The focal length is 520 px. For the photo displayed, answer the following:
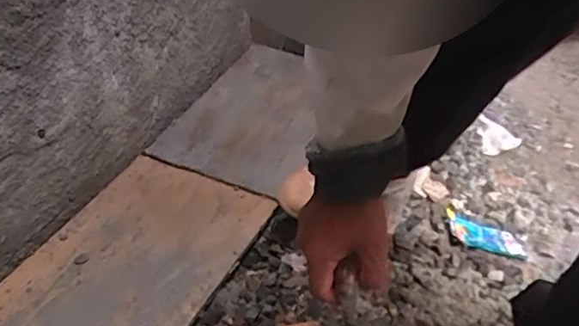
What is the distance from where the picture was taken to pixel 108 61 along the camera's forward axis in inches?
39.24

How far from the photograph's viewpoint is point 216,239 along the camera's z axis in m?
1.009

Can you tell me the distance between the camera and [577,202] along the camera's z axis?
1239mm

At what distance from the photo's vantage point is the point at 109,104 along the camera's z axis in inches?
40.63

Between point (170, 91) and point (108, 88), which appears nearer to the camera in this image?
point (108, 88)

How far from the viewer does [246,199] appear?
108.7 cm

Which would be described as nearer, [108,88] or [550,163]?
[108,88]

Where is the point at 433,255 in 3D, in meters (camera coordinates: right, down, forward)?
(0.235, 0.155, 0.950)

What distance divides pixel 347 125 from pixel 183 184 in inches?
27.42

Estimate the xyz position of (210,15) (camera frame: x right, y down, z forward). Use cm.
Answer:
(-20.5, -37.4, 127.9)

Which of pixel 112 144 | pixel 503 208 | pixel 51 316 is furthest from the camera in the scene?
pixel 503 208

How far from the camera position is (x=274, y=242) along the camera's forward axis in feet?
3.313

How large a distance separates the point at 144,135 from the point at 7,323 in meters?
0.509

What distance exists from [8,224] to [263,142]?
588 millimetres

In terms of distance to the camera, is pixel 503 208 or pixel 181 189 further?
pixel 503 208

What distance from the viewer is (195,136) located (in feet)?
4.025

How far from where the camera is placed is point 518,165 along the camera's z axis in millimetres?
1304

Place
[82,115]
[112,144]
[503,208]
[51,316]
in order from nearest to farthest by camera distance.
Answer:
[51,316] < [82,115] < [112,144] < [503,208]

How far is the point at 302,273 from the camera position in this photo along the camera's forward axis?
0.890 meters

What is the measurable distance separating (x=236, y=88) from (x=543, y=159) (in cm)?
74.5

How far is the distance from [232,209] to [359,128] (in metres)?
0.640

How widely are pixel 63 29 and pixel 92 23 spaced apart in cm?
6.9

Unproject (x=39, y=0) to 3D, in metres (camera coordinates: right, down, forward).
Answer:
(-0.416, -0.271, 0.792)
